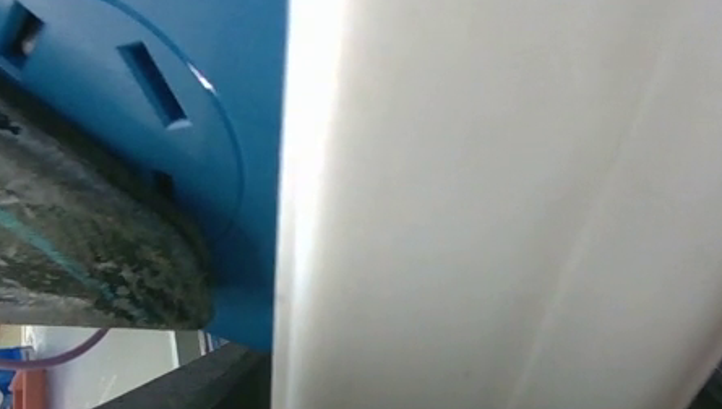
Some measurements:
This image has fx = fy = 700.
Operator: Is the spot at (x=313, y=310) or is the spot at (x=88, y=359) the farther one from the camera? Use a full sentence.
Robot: Of the spot at (x=313, y=310) and the spot at (x=88, y=359), the more remote from the camera is the spot at (x=88, y=359).
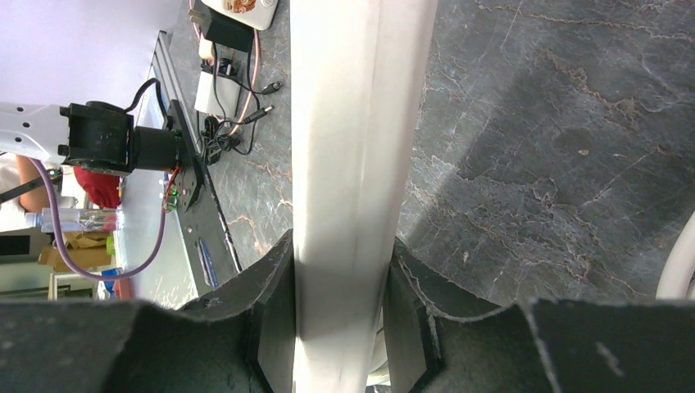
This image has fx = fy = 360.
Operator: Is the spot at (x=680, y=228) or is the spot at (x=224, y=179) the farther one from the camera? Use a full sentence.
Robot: Of the spot at (x=680, y=228) and the spot at (x=224, y=179), the more remote from the camera is the spot at (x=224, y=179).
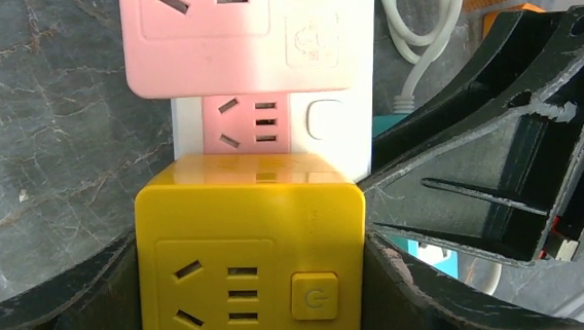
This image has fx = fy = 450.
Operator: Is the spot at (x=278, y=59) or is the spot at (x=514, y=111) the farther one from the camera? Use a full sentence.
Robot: Of the spot at (x=278, y=59) and the spot at (x=514, y=111), the more remote from the camera is the spot at (x=514, y=111).
